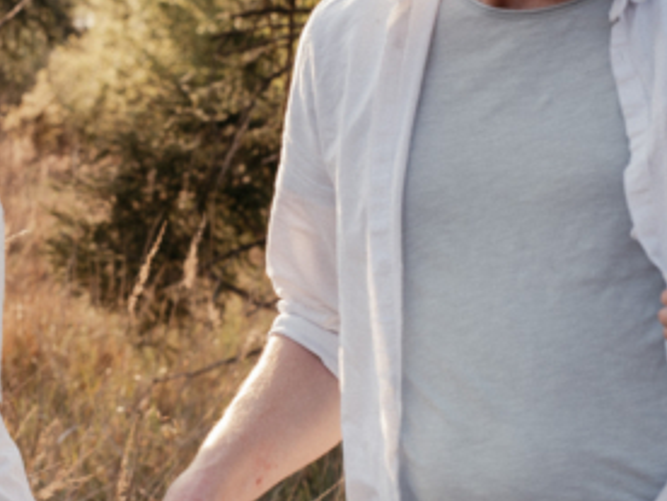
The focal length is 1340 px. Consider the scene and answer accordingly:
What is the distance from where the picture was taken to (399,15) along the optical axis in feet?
5.92

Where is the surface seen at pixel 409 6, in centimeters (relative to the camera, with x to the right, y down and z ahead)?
(10, -32, 180)

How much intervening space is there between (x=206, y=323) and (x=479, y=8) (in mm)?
4451

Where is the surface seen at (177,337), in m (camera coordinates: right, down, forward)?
(-0.69, 0.38, 5.89)

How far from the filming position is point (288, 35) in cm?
577

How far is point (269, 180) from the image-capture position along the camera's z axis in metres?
5.79

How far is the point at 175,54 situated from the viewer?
48.5ft

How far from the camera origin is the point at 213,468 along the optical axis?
6.01 ft

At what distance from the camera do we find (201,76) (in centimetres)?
673

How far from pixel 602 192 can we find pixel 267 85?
14.7 ft

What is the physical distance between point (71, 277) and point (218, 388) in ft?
3.23

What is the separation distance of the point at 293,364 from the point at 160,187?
3.92 metres

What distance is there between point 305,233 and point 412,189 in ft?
0.91

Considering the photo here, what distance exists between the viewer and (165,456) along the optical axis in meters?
4.65

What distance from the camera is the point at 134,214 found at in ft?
19.1

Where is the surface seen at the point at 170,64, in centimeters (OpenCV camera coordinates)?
(-175, -200, 1428)

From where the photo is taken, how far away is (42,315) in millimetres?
5902

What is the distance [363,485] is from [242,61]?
435 centimetres
